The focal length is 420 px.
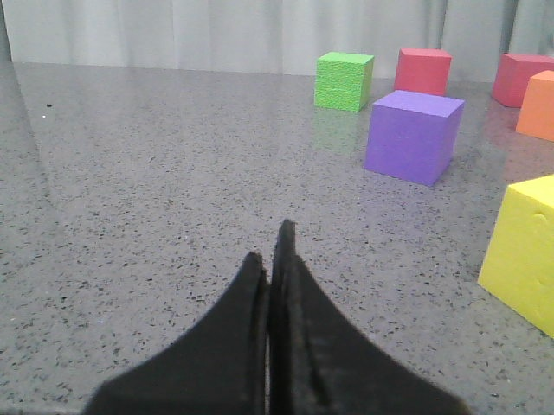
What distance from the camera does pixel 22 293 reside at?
221 millimetres

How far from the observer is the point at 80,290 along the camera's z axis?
0.225 m

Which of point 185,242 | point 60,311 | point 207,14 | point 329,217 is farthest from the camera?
point 207,14

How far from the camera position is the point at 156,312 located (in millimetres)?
211

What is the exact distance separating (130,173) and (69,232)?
92mm

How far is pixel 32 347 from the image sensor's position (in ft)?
0.623

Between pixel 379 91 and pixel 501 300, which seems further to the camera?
pixel 379 91

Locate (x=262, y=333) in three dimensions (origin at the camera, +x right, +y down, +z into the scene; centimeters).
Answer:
(-0.3, 3.1, 9.0)

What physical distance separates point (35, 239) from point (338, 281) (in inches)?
7.36

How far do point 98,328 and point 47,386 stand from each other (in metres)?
0.033

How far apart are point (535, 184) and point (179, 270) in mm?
192

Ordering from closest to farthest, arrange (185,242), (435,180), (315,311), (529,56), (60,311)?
(315,311) → (60,311) → (185,242) → (435,180) → (529,56)

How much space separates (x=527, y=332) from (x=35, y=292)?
9.73 inches

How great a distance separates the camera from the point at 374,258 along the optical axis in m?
0.258

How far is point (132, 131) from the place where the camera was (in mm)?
447

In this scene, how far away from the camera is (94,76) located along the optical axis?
67.1cm

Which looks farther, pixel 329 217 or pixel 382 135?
pixel 382 135

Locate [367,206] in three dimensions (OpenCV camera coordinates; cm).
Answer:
(6.7, 1.3, 31.5)

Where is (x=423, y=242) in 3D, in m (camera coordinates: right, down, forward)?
(0.094, 0.035, 0.274)

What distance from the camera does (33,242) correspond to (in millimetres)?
262

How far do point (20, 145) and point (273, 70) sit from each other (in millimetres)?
435

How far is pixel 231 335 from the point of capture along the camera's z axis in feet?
0.240

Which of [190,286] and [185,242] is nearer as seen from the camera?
[190,286]
